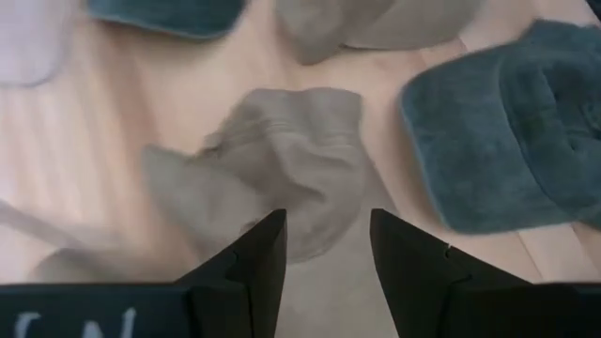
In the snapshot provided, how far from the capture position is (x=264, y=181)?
206mm

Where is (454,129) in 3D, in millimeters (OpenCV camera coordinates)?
(118, -34, 234)

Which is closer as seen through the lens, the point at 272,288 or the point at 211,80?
the point at 272,288

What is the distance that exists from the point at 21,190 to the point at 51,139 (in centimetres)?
4.6

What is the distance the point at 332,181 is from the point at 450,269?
142 millimetres

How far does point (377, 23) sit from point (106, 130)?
25.4 centimetres

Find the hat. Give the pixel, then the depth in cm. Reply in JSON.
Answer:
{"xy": [281, 169], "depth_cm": 21.3}

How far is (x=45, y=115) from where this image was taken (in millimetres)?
257

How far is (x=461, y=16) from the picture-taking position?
30.3cm

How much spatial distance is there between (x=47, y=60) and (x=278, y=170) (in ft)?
0.79

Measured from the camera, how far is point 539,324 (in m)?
0.04

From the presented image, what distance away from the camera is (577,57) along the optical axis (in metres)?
0.24

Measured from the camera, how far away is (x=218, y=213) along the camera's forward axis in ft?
0.62

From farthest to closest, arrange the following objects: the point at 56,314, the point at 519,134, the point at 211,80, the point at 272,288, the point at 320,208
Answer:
1. the point at 211,80
2. the point at 519,134
3. the point at 320,208
4. the point at 272,288
5. the point at 56,314

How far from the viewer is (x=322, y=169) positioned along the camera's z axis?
0.21m

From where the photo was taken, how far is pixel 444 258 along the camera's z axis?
0.07 meters

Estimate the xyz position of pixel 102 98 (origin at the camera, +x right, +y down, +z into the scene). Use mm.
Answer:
(-175, -65, 263)

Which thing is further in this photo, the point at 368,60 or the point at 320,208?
the point at 368,60
